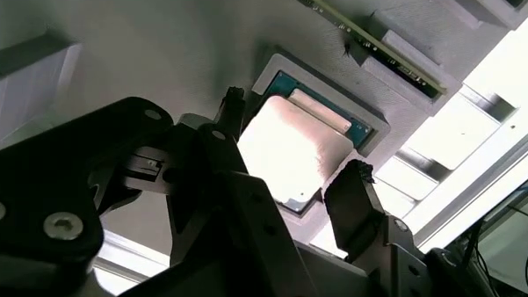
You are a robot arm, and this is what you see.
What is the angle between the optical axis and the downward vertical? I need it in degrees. 30°.
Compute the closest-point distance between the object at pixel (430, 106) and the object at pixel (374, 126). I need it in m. 0.01 meters.
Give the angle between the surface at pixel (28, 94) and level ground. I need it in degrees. 89°.
